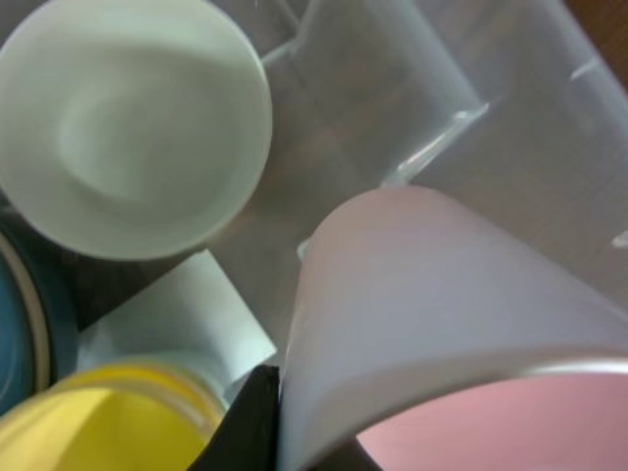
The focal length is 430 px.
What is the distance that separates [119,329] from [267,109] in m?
0.14

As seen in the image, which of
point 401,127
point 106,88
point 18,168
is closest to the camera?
point 18,168

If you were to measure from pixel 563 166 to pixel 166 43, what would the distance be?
9.45 inches

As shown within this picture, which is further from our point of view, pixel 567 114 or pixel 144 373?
pixel 567 114

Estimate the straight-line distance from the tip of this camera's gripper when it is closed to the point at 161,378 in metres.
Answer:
0.05

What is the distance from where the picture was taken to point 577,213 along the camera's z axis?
0.27 m

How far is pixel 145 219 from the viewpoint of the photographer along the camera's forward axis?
0.694ft

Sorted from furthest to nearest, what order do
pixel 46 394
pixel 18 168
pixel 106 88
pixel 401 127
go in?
1. pixel 401 127
2. pixel 106 88
3. pixel 18 168
4. pixel 46 394

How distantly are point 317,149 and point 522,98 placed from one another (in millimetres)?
132

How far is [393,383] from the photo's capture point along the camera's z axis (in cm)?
6.1

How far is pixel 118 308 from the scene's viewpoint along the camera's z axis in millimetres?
225

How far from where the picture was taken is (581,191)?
27.3 cm

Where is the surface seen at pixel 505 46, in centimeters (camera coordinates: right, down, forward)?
(11.8, -11.7, 27.4)

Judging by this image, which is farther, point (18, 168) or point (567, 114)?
point (567, 114)

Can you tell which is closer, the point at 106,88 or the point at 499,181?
the point at 106,88

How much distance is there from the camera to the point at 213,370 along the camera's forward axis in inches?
9.01

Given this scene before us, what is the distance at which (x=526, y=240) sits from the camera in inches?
10.50

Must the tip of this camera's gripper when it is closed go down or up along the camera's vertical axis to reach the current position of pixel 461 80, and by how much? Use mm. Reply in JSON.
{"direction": "up", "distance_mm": 90}

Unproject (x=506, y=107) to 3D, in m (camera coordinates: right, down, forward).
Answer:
(0.117, -0.078, 0.271)

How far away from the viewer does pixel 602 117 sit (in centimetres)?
27.9

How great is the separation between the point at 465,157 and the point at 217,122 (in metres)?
0.15

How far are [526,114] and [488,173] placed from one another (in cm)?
4.5

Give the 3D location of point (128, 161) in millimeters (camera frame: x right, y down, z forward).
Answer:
(-99, -39, 218)

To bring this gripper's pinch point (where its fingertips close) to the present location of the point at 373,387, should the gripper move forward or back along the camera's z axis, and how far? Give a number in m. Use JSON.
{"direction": "back", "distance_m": 0.033}

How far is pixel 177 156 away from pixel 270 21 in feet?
0.34

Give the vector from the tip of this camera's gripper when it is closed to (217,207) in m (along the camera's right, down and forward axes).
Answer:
(-0.036, -0.047, 0.105)

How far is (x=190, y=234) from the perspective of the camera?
0.598 ft
